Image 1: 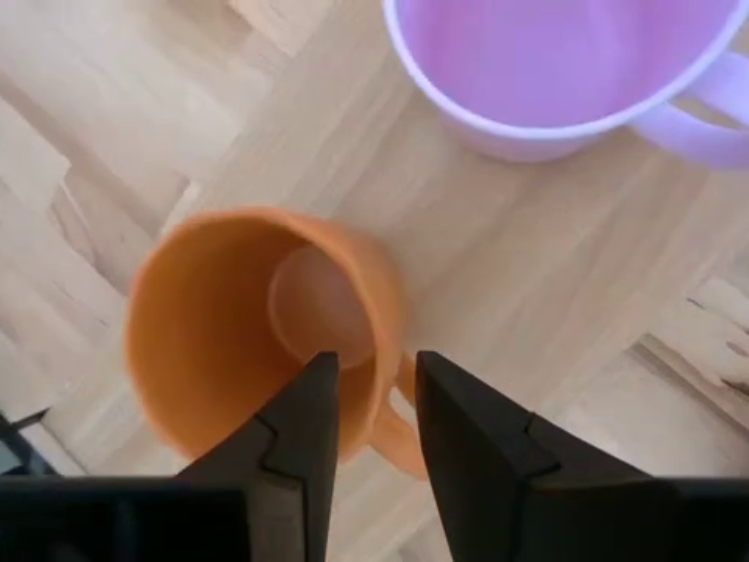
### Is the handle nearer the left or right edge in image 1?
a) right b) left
a

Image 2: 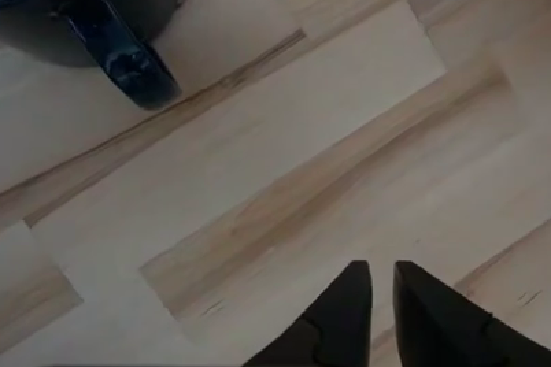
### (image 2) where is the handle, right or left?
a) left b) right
a

